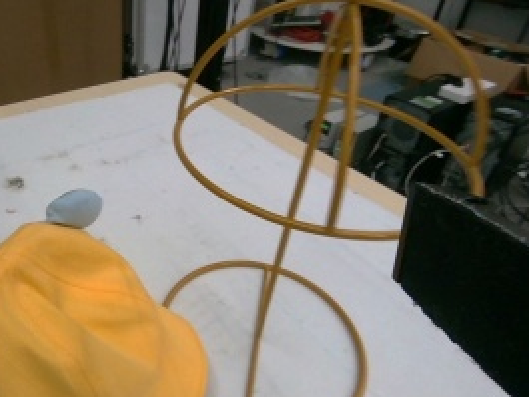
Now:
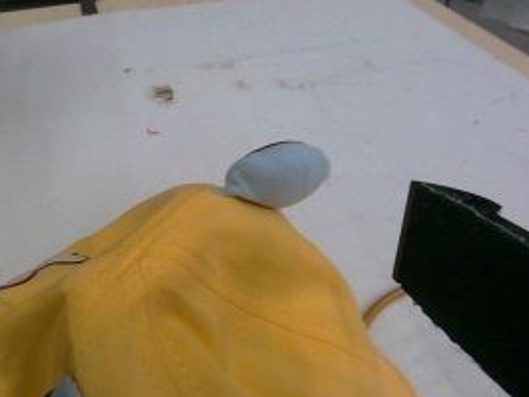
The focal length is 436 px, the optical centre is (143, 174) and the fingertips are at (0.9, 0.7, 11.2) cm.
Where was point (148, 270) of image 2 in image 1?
[6, 260]
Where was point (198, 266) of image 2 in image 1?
[34, 258]
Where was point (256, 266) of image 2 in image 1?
[70, 257]
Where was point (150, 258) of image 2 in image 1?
[6, 255]
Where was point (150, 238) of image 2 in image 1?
[6, 247]
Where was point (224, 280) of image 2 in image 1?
[51, 265]
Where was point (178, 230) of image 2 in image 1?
[20, 241]
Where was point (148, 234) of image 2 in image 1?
[4, 245]
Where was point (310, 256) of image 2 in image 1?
[101, 249]
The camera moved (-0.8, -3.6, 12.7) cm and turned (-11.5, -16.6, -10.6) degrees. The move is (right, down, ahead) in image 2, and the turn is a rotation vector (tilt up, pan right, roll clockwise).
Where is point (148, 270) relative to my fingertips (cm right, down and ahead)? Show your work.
Match in image 1: (6, 260)
Lens distortion: small
With the camera's turn undone = (6, 260) rotated by (11.5, 16.6, 10.6) degrees = (133, 156)
Disparity in y = 156 − 270 = -114 px
Pixels from centre = 156 − 174 = -18 px
Depth = (focal length × move down − pixels from centre × move ahead) / disparity = (436 × (-3.6) − (-18) × 12.7) / (-114) = (-1569.6 − (-228.6)) / (-114) = -1341 / (-114) = 11.8 cm
Right of the camera = (x − centre x) × depth / focal length = (148 − 143) × 11.8 / 436 = 0.1 cm
Down from the camera = (y − centre y) × depth / focal length = (270 − 174) × 11.8 / 436 = 2.6 cm
From the fingertips = (right, down, depth) − fingertips = (0.1, 2.6, 11.8) − (0.9, 0.7, 11.2) = (-0.8, 1.9, 0.6) cm
Between the fingers? no
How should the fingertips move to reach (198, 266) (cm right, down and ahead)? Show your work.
Match in image 1: (34, 258)
Lens distortion: small
With the camera's turn undone = (34, 258) rotated by (11.5, 16.6, 10.6) degrees = (158, 159)
Disparity in y = 159 − 266 = -107 px
Pixels from centre = 159 − 174 = -15 px
Depth = (focal length × move down − pixels from centre × move ahead) / disparity = (436 × (-3.6) − (-15) × 12.7) / (-107) = (-1569.6 − (-190.5)) / (-107) = -1379.1 / (-107) = 12.9 cm
Right of the camera = (x − centre x) × depth / focal length = (198 − 143) × 12.9 / 436 = 1.6 cm
Down from the camera = (y − centre y) × depth / focal length = (266 − 174) × 12.9 / 436 = 2.7 cm
From the fingertips = (right, down, depth) − fingertips = (1.6, 2.7, 12.9) − (0.9, 0.7, 11.2) = (0.7, 2.0, 1.7) cm
Between the fingers? no
